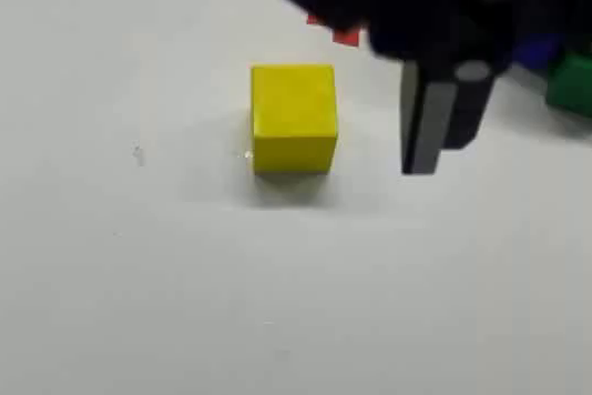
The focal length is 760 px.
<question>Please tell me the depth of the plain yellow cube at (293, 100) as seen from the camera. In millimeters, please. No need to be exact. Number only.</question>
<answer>446</answer>
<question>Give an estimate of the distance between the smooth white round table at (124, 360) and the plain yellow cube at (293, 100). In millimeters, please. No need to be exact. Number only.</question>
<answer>179</answer>
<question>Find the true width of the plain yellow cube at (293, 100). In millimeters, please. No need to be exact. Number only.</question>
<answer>49</answer>
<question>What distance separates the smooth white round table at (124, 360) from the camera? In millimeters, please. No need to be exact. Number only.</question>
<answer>436</answer>
